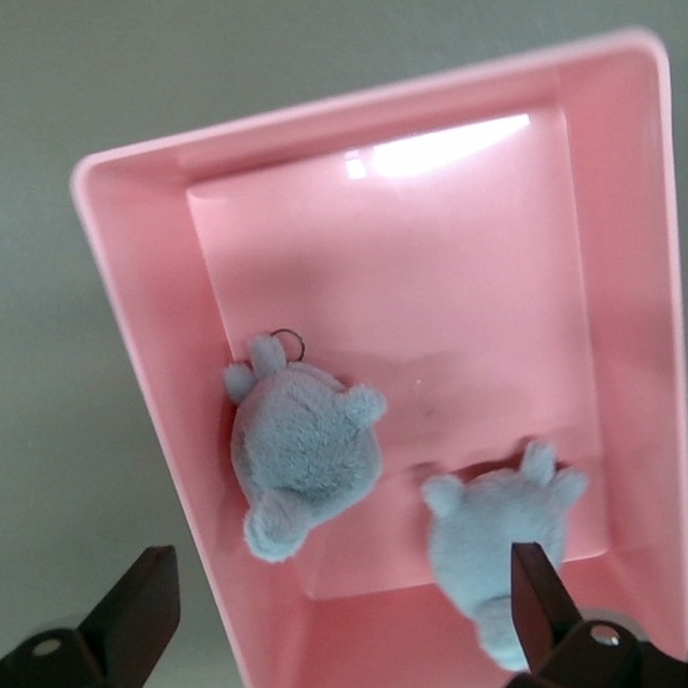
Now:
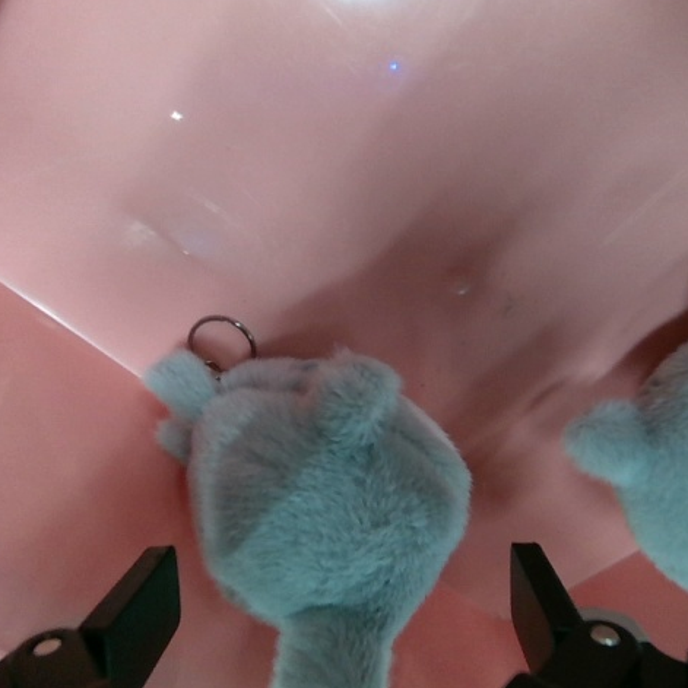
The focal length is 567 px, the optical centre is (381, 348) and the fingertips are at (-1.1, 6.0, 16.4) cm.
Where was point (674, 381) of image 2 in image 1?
[483, 481]
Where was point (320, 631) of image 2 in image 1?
[290, 498]
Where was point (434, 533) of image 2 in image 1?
[359, 485]
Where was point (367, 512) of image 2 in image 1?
[342, 457]
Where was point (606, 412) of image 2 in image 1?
[451, 479]
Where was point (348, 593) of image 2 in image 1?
[310, 489]
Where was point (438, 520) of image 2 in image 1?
[364, 480]
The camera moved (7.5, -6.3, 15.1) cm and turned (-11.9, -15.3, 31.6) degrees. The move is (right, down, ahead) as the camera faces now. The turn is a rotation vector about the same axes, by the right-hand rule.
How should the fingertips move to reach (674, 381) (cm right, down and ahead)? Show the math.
Match in image 1: (483, 481)
Lens distortion: small
With the camera's turn undone = (483, 481) rotated by (11.9, 15.3, -31.6) degrees = (670, 251)
Shift in y = 251 - 381 = -130 px
Pixels from centre = 251 - 348 = -97 px
Depth = (focal length · move down - pixels from centre · move ahead) / shift = (567 · (-6.3) - (-97) · 15.1) / (-130) = (-3572.1 - (-1464.7)) / (-130) = -2107.4 / (-130) = 16.2 cm
Right of the camera = (x - centre x) · depth / focal length = (674 - 381) · 16.2 / 567 = 8.4 cm
Down from the camera = (y - centre y) · depth / focal length = (381 - 348) · 16.2 / 567 = 0.9 cm
From the fingertips = (right, down, depth) - fingertips = (8.4, 0.9, 16.2) - (-1.1, 6.0, 16.4) = (9.5, -5.1, -0.2) cm
Between the fingers? no
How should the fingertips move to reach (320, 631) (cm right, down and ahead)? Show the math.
Match in image 1: (290, 498)
Lens distortion: small
With the camera's turn undone = (290, 498) rotated by (11.9, 15.3, -31.6) degrees = (494, 367)
Shift in y = 367 - 631 = -264 px
Pixels from centre = 367 - 348 = 19 px
Depth = (focal length · move down - pixels from centre · move ahead) / shift = (567 · (-6.3) - 19 · 15.1) / (-264) = (-3572.1 - 286.9) / (-264) = -3859 / (-264) = 14.6 cm
Right of the camera = (x - centre x) · depth / focal length = (320 - 381) · 14.6 / 567 = -1.6 cm
Down from the camera = (y - centre y) · depth / focal length = (631 - 348) · 14.6 / 567 = 7.3 cm
From the fingertips = (right, down, depth) - fingertips = (-1.6, 7.3, 14.6) - (-1.1, 6.0, 16.4) = (-0.5, 1.3, -1.8) cm
Between the fingers? maybe
